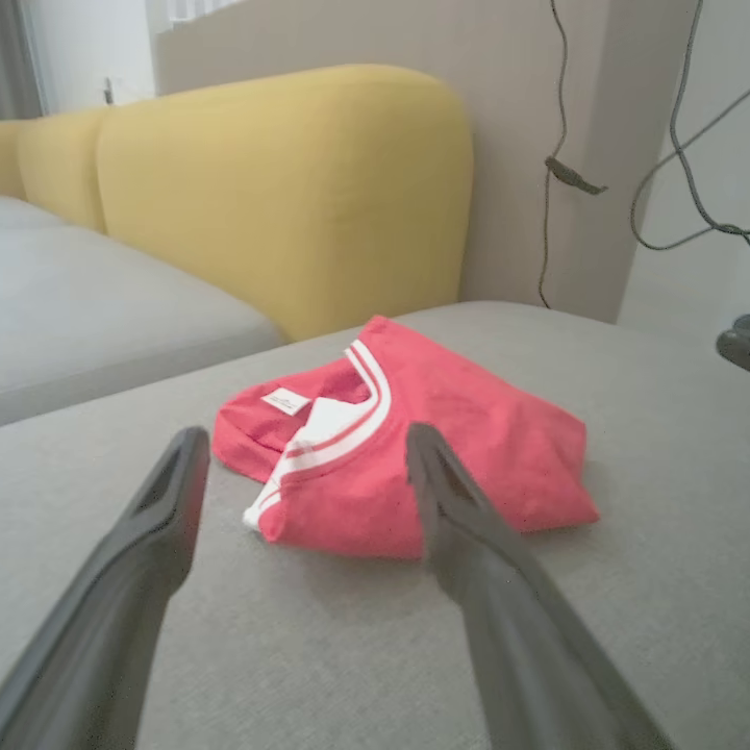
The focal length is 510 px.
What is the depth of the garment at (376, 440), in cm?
33.9
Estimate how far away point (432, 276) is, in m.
0.846
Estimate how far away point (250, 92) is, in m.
0.858
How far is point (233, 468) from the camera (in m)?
0.339
